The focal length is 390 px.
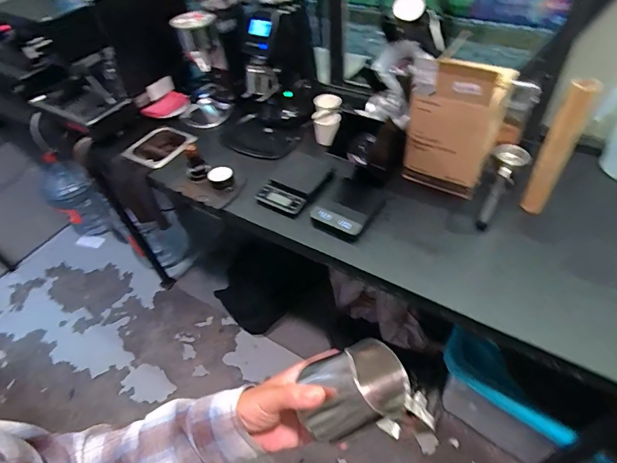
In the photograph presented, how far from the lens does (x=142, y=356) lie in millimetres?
1778

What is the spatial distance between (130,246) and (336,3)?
1541mm

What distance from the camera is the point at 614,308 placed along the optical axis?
0.778 metres

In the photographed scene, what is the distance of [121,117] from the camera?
4.033 ft

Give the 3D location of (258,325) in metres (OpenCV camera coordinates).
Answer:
(-0.234, 0.433, 1.815)

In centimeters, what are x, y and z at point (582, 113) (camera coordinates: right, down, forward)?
(50.8, -21.8, 72.6)

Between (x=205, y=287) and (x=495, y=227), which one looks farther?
(x=205, y=287)

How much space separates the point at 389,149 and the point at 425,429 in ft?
3.566

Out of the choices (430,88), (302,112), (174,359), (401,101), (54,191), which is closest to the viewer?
(430,88)

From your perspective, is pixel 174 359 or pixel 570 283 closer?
pixel 570 283

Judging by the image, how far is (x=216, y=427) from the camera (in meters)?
0.395

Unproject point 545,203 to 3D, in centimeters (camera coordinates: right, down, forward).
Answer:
(54.2, -6.5, 89.7)

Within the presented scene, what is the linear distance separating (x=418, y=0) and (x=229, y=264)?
148.6cm

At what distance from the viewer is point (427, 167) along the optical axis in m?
0.967

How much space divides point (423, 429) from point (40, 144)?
1.660 m

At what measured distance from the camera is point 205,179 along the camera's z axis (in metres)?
1.073

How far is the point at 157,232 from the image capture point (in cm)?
206.2

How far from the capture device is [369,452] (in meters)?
1.459

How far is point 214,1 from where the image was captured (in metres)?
1.196

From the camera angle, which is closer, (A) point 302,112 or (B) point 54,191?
(A) point 302,112

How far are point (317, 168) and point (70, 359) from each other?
1519 millimetres

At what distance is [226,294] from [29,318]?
3.070 ft

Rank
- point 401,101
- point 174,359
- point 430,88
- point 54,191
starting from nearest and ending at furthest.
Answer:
point 430,88, point 401,101, point 174,359, point 54,191
